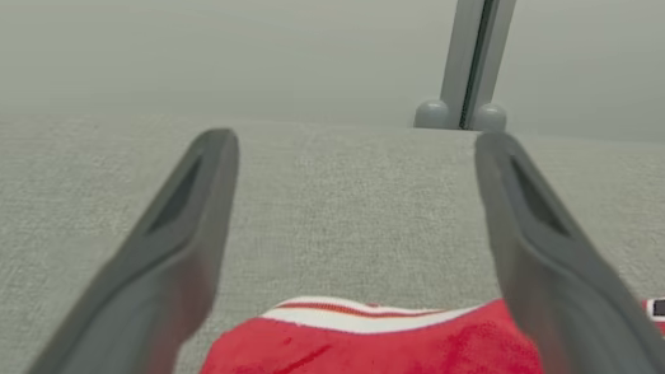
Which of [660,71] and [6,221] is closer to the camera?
[6,221]

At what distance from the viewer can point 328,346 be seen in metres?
0.22

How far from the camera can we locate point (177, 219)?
0.289 feet

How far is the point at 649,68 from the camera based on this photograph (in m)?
0.71

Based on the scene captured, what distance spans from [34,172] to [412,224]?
209mm

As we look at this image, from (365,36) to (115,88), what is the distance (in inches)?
11.76

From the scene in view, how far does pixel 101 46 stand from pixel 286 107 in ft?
0.72

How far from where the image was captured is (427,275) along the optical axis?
29.1cm

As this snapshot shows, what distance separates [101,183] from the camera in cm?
34.5

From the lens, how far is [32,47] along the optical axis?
706 mm

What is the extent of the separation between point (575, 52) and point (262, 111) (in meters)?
0.38

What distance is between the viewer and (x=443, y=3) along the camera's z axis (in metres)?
0.67

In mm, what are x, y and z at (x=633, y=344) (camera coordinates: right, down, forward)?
(32, 17, 67)

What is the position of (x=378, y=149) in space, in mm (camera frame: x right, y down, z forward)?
(30, -24, 401)

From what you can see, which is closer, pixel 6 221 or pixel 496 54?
pixel 6 221

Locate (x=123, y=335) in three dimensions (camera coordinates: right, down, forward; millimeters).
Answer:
(-23, 16, 73)

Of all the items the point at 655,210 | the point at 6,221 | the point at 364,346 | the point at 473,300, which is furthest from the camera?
the point at 655,210

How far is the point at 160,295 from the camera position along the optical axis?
78 millimetres

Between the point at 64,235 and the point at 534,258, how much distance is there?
272 millimetres

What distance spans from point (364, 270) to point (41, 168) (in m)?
0.20

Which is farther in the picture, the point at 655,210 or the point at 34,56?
the point at 34,56

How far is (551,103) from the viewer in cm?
73.9

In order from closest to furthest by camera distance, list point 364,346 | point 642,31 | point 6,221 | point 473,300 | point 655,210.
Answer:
point 364,346
point 473,300
point 6,221
point 655,210
point 642,31
